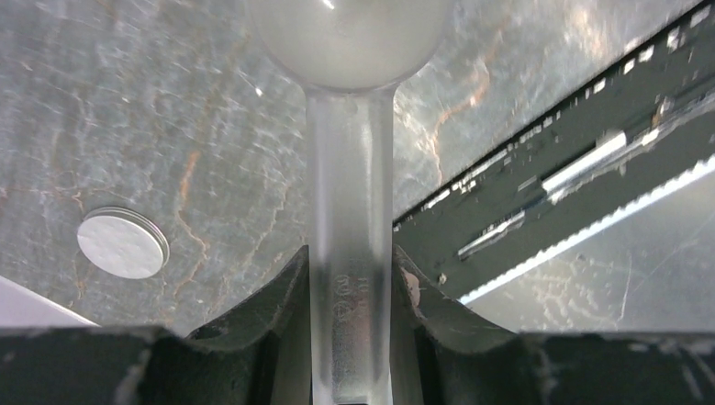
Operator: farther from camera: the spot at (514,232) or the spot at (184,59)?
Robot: The spot at (514,232).
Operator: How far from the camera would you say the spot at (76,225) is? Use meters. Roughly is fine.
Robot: 0.38 m.
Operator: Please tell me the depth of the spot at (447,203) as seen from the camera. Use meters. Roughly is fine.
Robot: 0.35 m.
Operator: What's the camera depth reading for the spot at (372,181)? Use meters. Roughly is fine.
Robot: 0.11 m.
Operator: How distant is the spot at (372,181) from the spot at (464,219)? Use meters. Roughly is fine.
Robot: 0.26 m.
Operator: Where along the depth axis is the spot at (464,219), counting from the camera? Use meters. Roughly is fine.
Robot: 0.36 m.
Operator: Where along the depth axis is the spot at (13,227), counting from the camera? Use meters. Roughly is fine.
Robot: 0.39 m.
